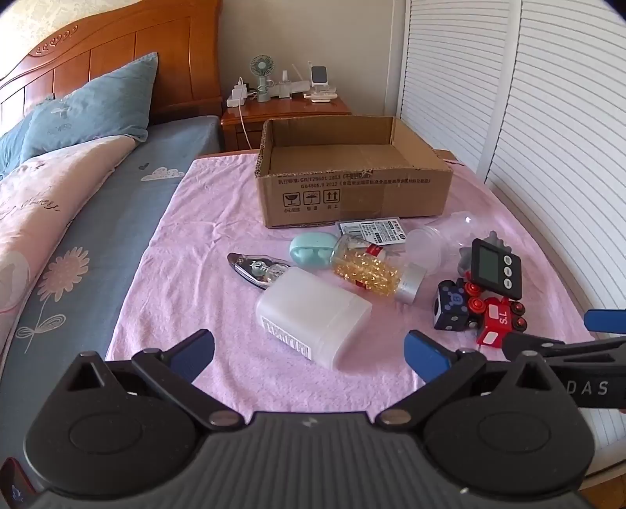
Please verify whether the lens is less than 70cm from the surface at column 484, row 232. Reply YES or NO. YES
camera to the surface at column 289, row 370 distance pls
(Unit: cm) 23.6cm
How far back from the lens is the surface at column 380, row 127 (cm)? 51.9cm
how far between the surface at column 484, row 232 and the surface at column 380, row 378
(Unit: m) 0.275m
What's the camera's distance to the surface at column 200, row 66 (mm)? 908mm
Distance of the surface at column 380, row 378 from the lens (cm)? 22.9cm
